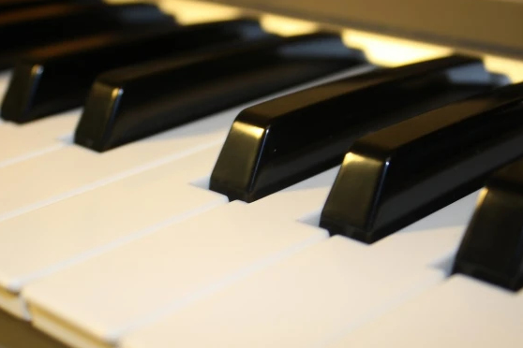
Question: How far does the glossy black key located at 334,121 sit from the black key located at 201,84 in millimeters?
Answer: ~53 millimeters.

